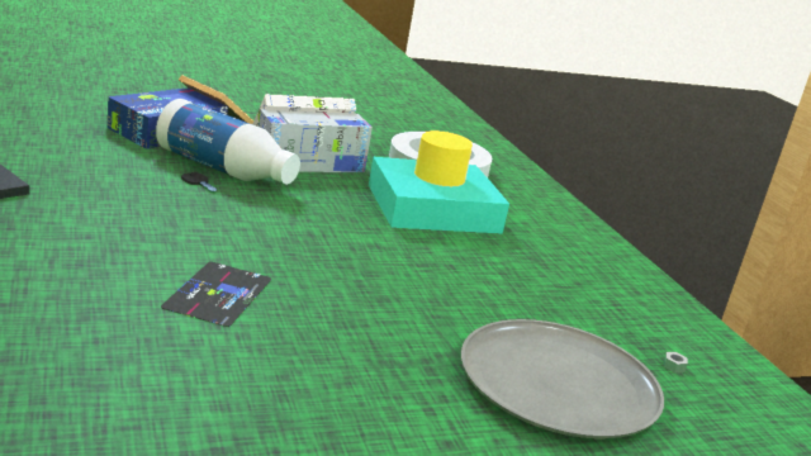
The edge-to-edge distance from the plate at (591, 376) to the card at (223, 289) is 6 in.
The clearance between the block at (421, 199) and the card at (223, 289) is 7 in.
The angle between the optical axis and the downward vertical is 67 degrees.
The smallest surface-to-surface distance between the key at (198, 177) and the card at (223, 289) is 6 in.
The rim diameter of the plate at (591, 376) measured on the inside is 6 in.
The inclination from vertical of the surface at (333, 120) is 88 degrees.
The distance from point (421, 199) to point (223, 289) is 9 in.
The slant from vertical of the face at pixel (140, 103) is 90 degrees.
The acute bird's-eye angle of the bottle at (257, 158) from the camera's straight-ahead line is 64 degrees.
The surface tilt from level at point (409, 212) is 90 degrees.
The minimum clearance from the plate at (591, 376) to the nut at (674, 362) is 1 in.
